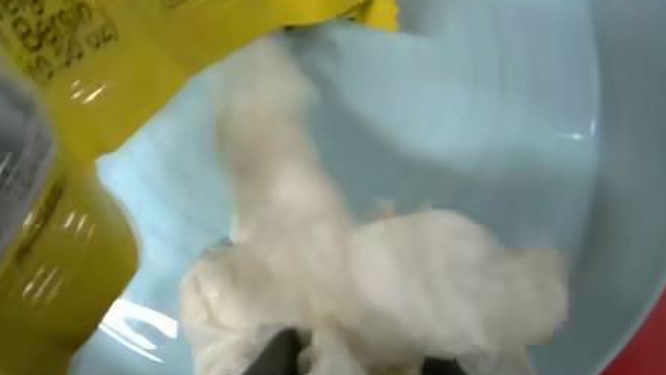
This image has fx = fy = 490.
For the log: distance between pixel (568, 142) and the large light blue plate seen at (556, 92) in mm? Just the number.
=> 12
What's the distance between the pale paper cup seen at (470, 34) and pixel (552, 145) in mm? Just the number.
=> not in view
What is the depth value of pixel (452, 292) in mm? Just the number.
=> 80
